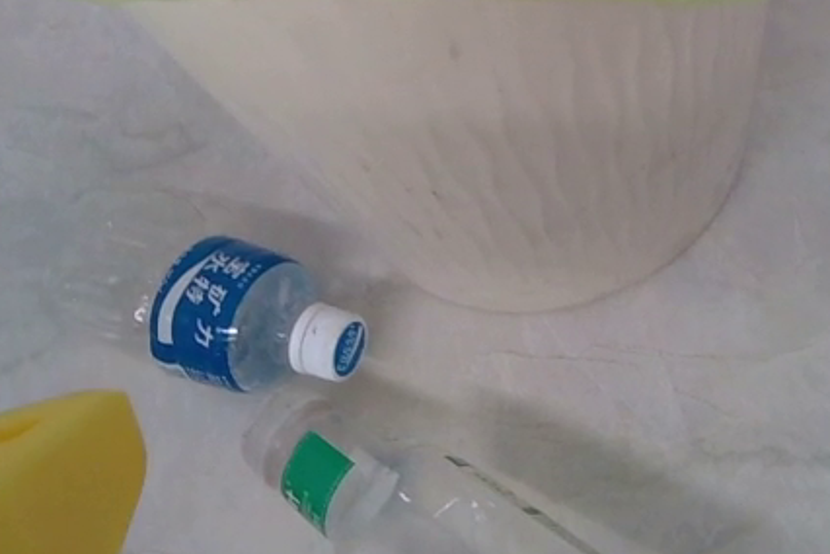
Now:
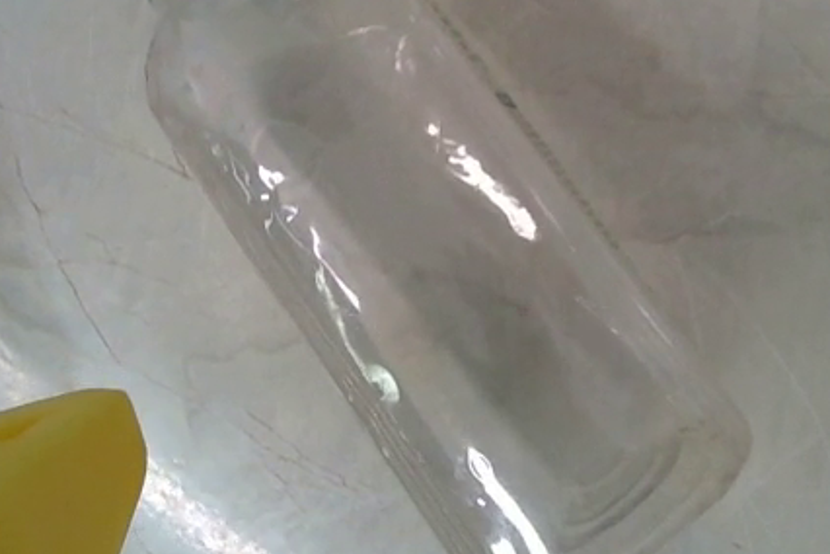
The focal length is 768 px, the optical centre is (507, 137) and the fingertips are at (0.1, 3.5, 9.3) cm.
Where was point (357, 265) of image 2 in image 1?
out of view
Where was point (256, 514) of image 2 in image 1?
out of view
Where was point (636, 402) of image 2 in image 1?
out of view
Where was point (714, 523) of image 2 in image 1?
out of view
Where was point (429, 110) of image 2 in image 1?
[499, 538]
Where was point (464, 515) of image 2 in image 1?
out of view
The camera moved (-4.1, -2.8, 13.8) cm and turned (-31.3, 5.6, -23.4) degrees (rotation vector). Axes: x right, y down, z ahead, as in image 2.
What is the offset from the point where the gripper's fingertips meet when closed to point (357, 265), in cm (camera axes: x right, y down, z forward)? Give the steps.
In image 1: out of view, so can't triangulate
Depth by eye ≈ 14.9 cm
Right of the camera = (x − centre x) × depth ÷ focal length = (357 − 507) × 14.9 ÷ 768 = -2.9 cm
Down from the camera = (y − centre y) × depth ÷ focal length = (265 − 137) × 14.9 ÷ 768 = 2.5 cm
Offset = (right, down, depth) − fingertips = (-2.9, 2.5, 14.9) − (0.1, 3.5, 9.3) = (-3.0, -1.0, 5.6) cm
If I closed now, would that point be between the fingertips? no
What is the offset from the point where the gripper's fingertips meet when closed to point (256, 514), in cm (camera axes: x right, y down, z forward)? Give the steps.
In image 1: out of view, so can't triangulate
Depth by eye ≈ 19.0 cm
Right of the camera = (x − centre x) × depth ÷ focal length = (256 − 507) × 19.0 ÷ 768 = -6.2 cm
Down from the camera = (y − centre y) × depth ÷ focal length = (514 − 137) × 19.0 ÷ 768 = 9.3 cm
Offset = (right, down, depth) − fingertips = (-6.2, 9.3, 19.0) − (0.1, 3.5, 9.3) = (-6.3, 5.8, 9.7) cm
If I closed now, would that point be between the fingertips? no
